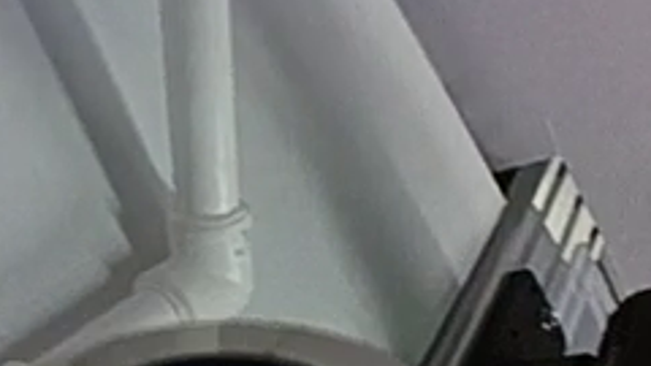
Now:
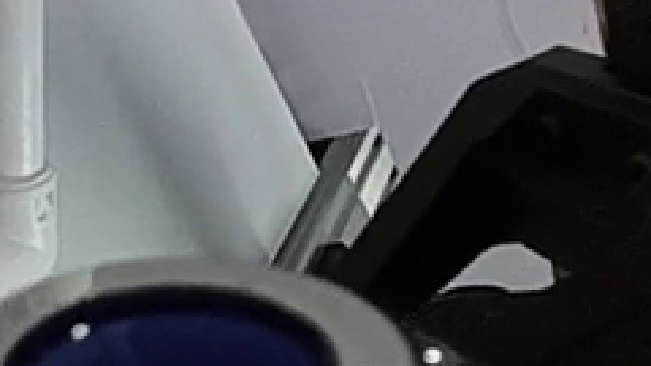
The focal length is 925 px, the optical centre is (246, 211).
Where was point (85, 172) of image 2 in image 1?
[278, 208]
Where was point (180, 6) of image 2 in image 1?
[363, 47]
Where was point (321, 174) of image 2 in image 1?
[508, 204]
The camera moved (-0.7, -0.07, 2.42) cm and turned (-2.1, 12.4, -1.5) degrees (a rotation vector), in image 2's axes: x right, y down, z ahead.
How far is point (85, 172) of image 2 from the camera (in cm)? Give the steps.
Match in image 1: (278, 208)
Lens distortion: small
Corrected for the turn = (278, 208) rotated by (2.1, -12.4, 1.5) degrees = (76, 172)
Parallax in x = 76 - 85 = -9 px, too small to triangulate
Depth by eye ≈ 41.0 cm
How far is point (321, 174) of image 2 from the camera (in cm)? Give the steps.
Match in image 1: (508, 204)
Lens distortion: too large to triangulate
Depth by eye ≈ 59.4 cm
